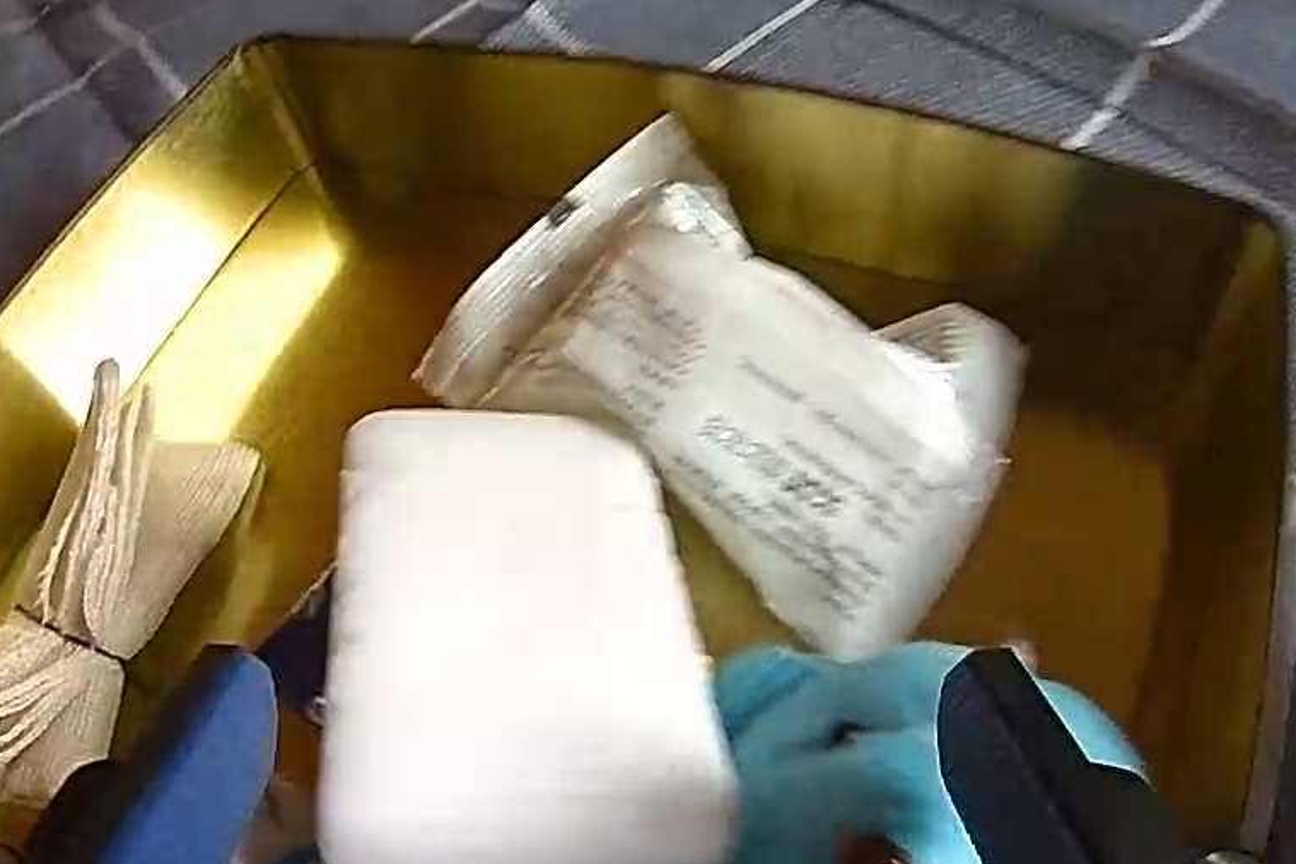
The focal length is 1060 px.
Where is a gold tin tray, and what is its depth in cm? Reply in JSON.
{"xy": [1211, 412], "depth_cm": 20.5}
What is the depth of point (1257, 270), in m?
0.19
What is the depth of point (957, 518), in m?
0.20
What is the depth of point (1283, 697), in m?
0.13
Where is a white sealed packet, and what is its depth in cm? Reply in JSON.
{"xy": [784, 446], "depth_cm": 19.7}
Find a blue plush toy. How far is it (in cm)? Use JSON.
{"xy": [852, 805], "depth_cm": 12.3}
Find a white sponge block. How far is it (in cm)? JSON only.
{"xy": [519, 651], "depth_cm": 15.6}
